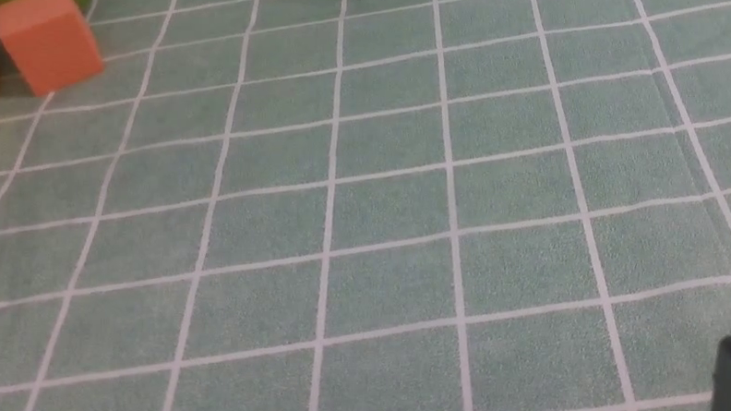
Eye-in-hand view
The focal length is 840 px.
- need distance the point at (193, 385) to the point at (664, 284)
A: 15.8cm
B: 22.2cm
C: 31.1cm
D: 43.6cm
- A
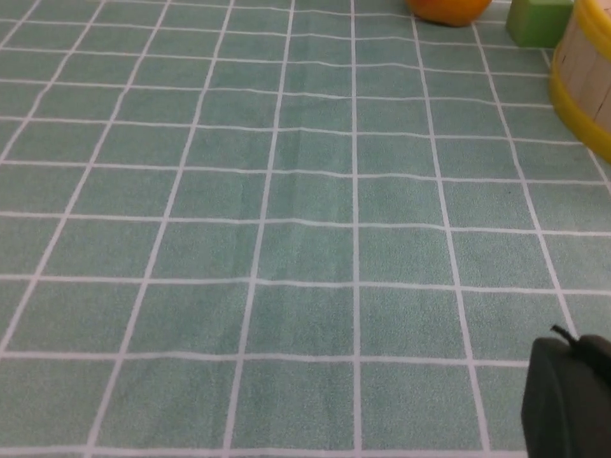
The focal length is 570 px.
- need distance the point at (287, 401) to the point at (276, 392)
- 0.5cm
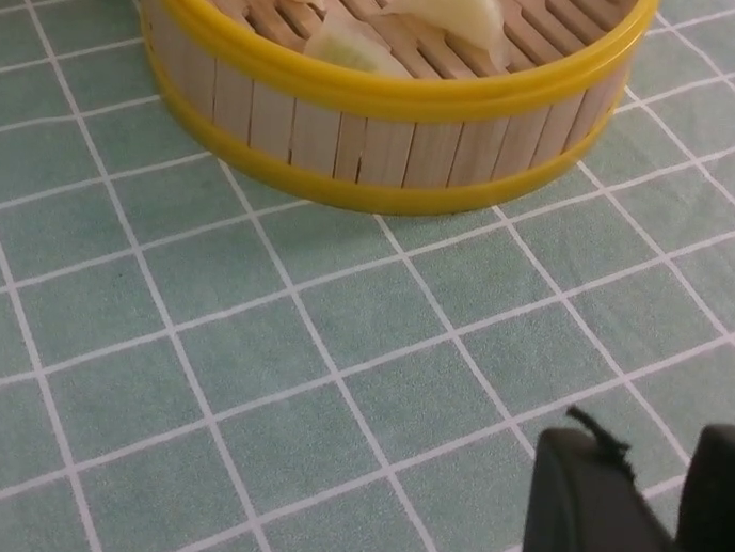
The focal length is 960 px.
- need distance the point at (246, 10) to the point at (461, 361)
A: 114.0cm
B: 33.2cm
C: 17.9cm
D: 61.5cm
- C
